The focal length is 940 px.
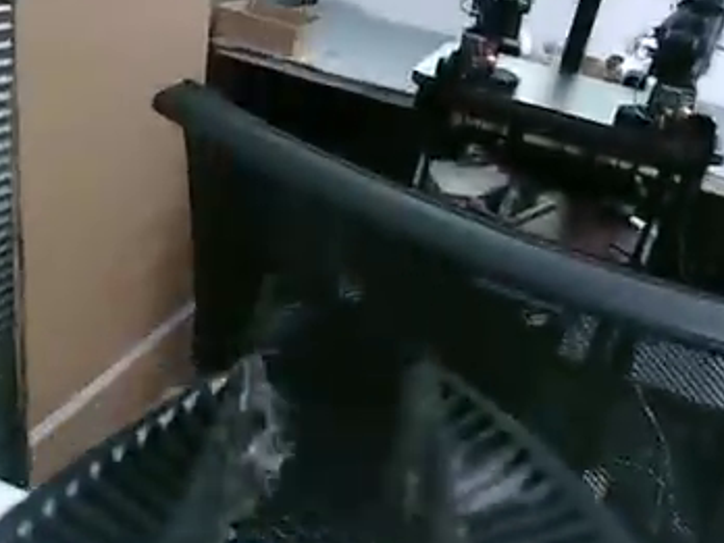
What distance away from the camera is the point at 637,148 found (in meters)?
1.138

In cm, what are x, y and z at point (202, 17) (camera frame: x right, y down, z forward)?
(-23.9, -38.1, 138.7)

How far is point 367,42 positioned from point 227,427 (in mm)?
1755

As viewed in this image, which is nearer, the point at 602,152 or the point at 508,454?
the point at 508,454

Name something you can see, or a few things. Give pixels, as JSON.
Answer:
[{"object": "black mesh chair", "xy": [566, 300]}]

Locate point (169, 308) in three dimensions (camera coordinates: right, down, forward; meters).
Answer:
(-0.305, 0.059, 1.478)

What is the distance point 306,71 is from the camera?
62.14 inches

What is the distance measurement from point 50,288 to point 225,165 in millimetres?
716

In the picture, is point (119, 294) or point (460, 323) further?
point (119, 294)

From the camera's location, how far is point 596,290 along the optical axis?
422 millimetres

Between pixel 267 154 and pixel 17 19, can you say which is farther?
pixel 17 19

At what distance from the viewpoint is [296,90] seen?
1699 mm

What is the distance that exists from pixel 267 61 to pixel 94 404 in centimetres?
65.2

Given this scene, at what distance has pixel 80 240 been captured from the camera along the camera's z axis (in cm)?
120.6

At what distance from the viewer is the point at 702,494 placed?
21.34 inches

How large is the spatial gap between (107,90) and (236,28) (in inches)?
18.99

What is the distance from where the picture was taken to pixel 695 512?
0.554m

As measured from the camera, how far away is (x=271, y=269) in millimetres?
559
